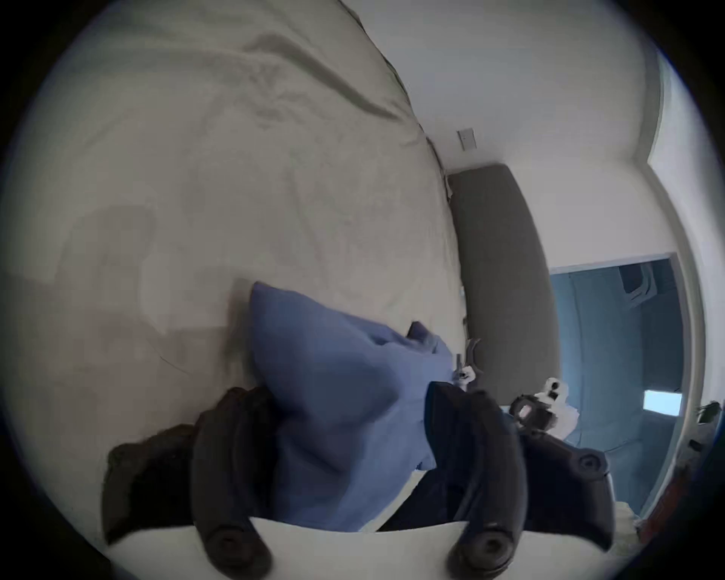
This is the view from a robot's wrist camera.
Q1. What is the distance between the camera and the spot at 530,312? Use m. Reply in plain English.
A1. From the viewpoint of this photo, the spot at 530,312 is 0.824 m away.

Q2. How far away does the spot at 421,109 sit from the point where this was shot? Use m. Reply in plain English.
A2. The camera sees the spot at 421,109 at a depth of 0.901 m.

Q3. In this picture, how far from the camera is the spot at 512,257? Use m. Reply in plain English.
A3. The distance between the lens and the spot at 512,257 is 0.945 m.

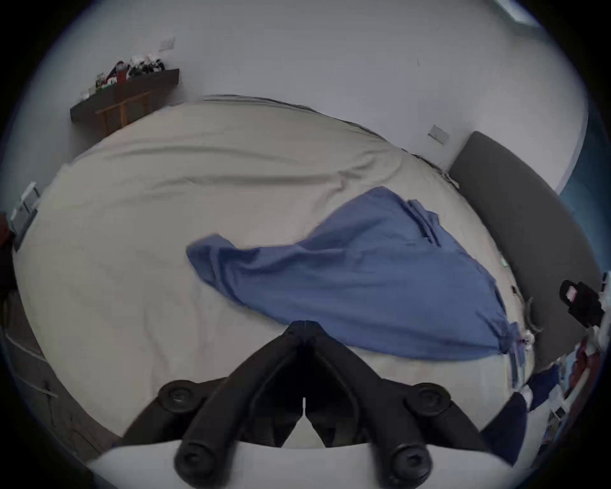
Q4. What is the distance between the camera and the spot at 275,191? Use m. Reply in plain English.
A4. From the viewpoint of this photo, the spot at 275,191 is 0.308 m away.

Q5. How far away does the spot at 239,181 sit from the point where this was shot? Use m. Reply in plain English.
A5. The camera sees the spot at 239,181 at a depth of 0.299 m.

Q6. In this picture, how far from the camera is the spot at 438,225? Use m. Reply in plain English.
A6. The distance between the lens and the spot at 438,225 is 0.412 m.

